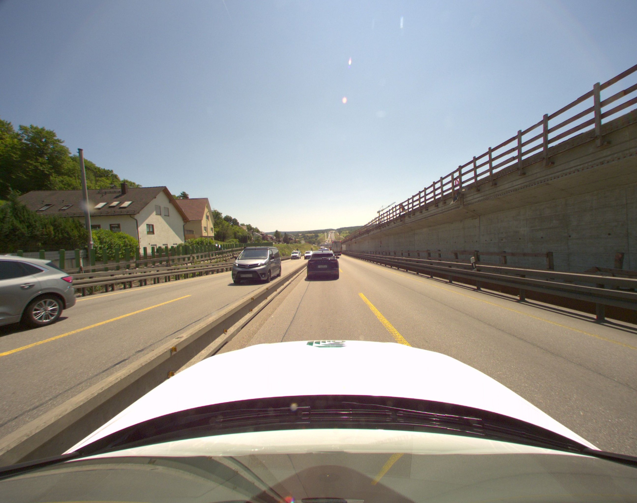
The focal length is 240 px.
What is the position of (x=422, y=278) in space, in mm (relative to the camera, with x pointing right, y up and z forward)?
(5325, -1474, 12737)

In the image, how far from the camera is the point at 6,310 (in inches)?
186

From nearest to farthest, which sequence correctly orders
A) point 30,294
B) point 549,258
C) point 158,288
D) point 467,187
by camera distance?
1. point 30,294
2. point 549,258
3. point 158,288
4. point 467,187

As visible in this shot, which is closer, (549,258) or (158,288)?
(549,258)

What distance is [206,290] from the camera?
10.4 m

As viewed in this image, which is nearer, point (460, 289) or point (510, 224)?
point (460, 289)

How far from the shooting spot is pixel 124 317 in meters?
5.94

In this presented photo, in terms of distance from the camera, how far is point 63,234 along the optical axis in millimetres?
17137

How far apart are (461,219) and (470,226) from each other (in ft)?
3.54

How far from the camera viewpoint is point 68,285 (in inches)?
231

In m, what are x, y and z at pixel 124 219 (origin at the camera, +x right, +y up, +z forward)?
(-24.15, 3.69, 29.07)

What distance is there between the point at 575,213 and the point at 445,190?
745 cm

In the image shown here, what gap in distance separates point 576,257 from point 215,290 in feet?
46.4

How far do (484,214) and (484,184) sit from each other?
7.51 ft

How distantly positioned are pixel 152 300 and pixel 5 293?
12.2ft

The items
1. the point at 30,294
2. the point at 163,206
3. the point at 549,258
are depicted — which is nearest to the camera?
the point at 30,294

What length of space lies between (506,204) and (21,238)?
27477mm

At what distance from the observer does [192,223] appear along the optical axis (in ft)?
167

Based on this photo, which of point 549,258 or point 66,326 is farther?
point 549,258

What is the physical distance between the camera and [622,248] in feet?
24.5

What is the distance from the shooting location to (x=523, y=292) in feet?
23.5

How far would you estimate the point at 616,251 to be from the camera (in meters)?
6.43

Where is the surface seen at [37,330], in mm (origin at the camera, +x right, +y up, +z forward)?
(-6161, -1709, 5154)
